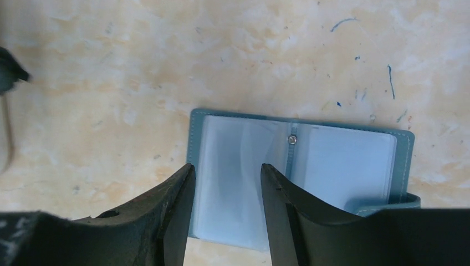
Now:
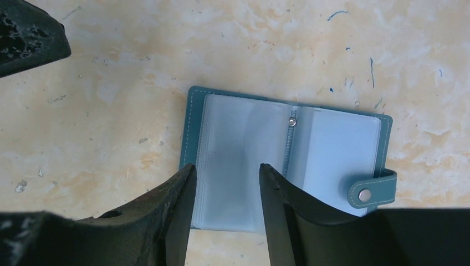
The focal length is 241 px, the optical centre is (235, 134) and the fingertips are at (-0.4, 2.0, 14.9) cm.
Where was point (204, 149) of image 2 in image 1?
[204, 165]
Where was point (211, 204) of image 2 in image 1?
[212, 216]
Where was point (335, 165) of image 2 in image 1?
[338, 186]
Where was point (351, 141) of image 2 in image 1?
[358, 160]
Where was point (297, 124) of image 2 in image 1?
[297, 142]
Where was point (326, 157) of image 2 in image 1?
[328, 177]
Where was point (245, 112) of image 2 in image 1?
[242, 130]
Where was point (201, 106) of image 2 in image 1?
[200, 126]
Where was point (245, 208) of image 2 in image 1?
[246, 222]
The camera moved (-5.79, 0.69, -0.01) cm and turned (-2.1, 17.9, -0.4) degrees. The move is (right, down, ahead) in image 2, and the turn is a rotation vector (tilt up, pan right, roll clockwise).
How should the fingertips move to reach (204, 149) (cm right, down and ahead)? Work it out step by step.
In image 1: (204, 165)
Lens distortion: small
With the camera's turn undone = (204, 165) rotated by (2.1, -17.9, 0.4) degrees = (122, 158)
Disparity in x = 122 - 204 = -82 px
Pixels from centre = 122 - 235 = -113 px
Depth = (focal length · move right - pixels from centre · move ahead) / disparity = (241 · (-5.79) - (-113) · (-0.01)) / (-82) = (-1395.39 - 1.13) / (-82) = -1396.52 / (-82) = 17.0 cm
Right of the camera = (x - centre x) · depth / focal length = (204 - 235) · 17.0 / 241 = -2.2 cm
Down from the camera = (y - centre y) · depth / focal length = (149 - 134) · 17.0 / 241 = 1.1 cm
From the fingertips = (right, down, depth) - fingertips = (-2.2, 1.1, 17.0) - (-0.4, 2.0, 14.9) = (-1.8, -0.9, 2.1) cm
Between the fingers? no
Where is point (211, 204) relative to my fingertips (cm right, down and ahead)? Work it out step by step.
In image 1: (212, 216)
Lens distortion: small
With the camera's turn undone = (212, 216) rotated by (2.1, -17.9, 0.4) degrees = (131, 212)
Disparity in x = 131 - 211 = -80 px
Pixels from centre = 131 - 235 = -104 px
Depth = (focal length · move right - pixels from centre · move ahead) / disparity = (241 · (-5.79) - (-104) · (-0.01)) / (-80) = (-1395.39 - 1.04) / (-80) = -1396.43 / (-80) = 17.5 cm
Right of the camera = (x - centre x) · depth / focal length = (211 - 235) · 17.5 / 241 = -1.7 cm
Down from the camera = (y - centre y) · depth / focal length = (204 - 134) · 17.5 / 241 = 5.1 cm
From the fingertips = (right, down, depth) - fingertips = (-1.7, 5.1, 17.5) - (-0.4, 2.0, 14.9) = (-1.3, 3.1, 2.6) cm
Between the fingers? no
